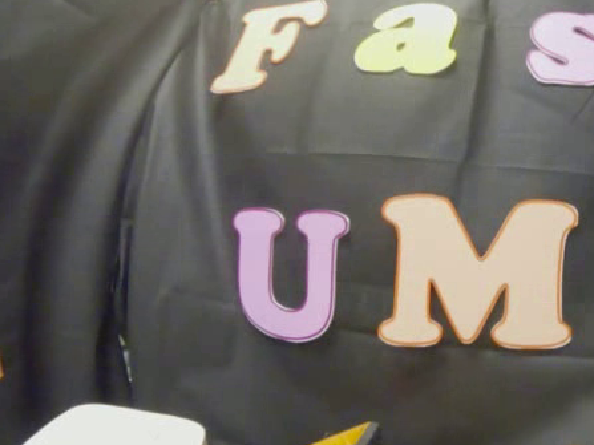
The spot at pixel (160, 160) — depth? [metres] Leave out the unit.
1.051
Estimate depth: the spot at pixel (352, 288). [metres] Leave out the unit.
0.822
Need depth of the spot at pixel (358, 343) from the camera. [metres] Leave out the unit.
0.805
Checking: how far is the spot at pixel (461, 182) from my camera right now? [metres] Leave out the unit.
0.749
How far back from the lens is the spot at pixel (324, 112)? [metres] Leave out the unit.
0.915
